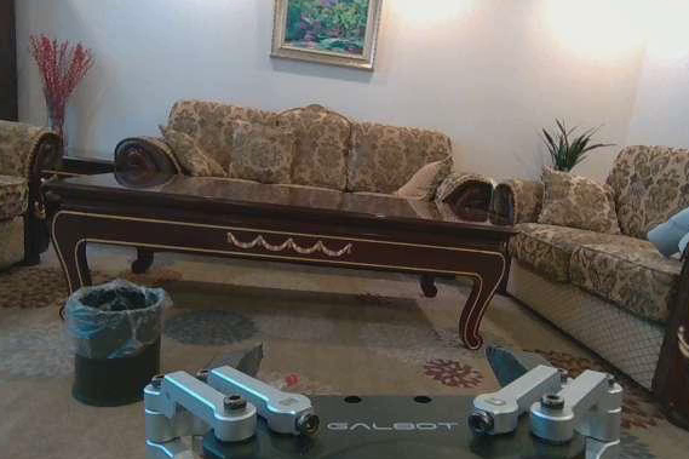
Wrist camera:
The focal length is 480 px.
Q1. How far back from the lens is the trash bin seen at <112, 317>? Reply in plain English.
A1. The camera sees the trash bin seen at <112, 317> at a depth of 1184mm.

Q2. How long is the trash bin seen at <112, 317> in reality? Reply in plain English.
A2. The object referred to as the trash bin seen at <112, 317> is roughly 350mm long.

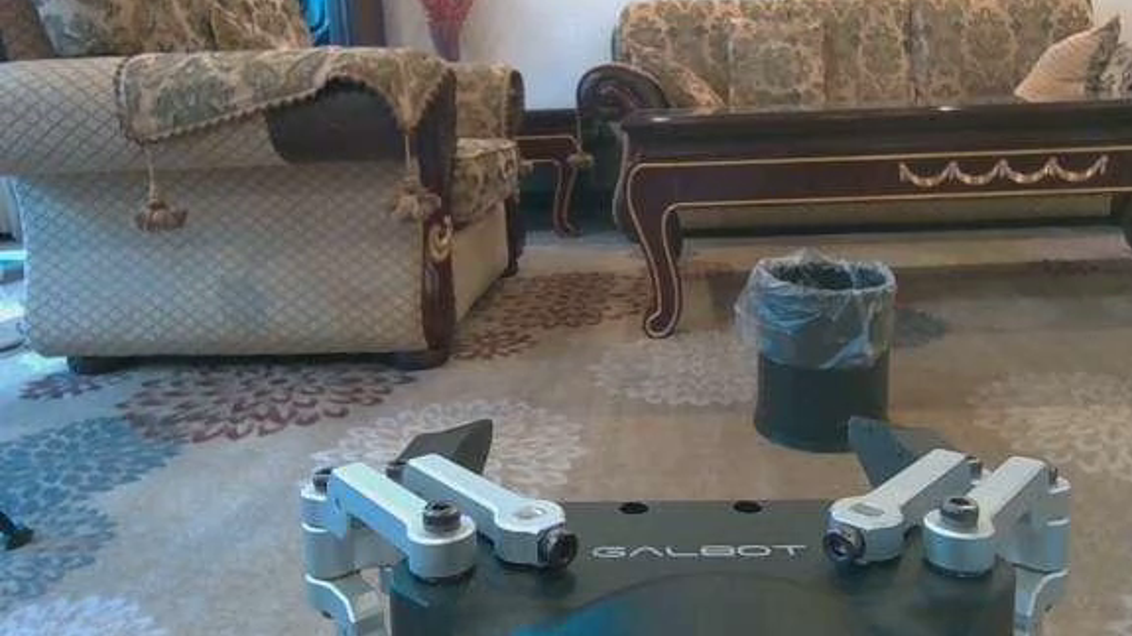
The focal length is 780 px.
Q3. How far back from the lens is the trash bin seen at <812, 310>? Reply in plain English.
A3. The camera sees the trash bin seen at <812, 310> at a depth of 1184mm.

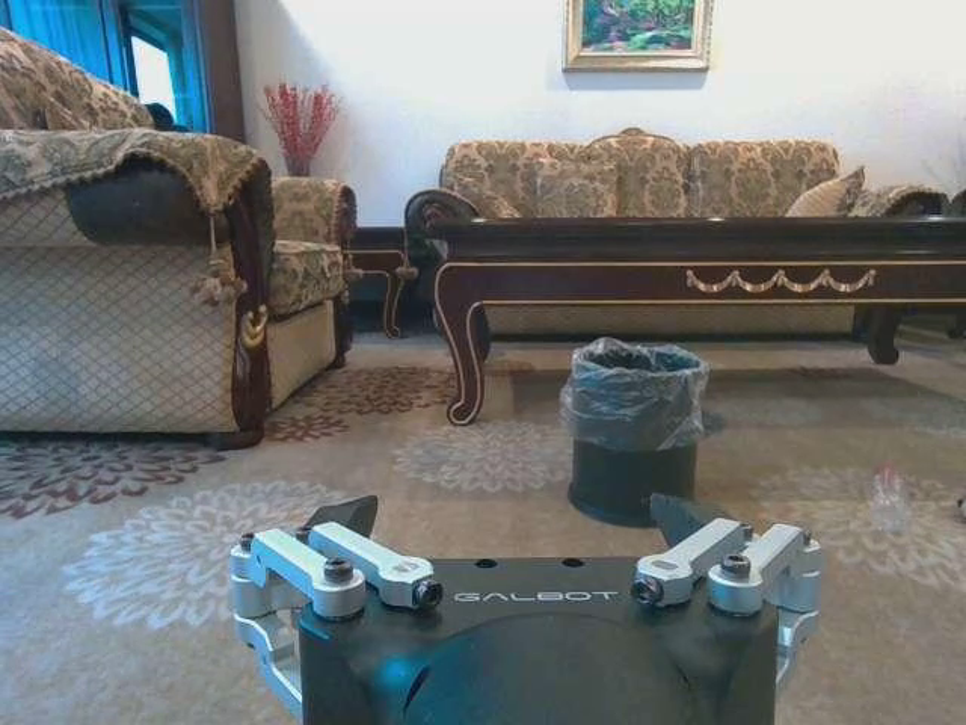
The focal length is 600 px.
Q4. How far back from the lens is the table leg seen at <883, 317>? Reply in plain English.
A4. The camera sees the table leg seen at <883, 317> at a depth of 2100mm.

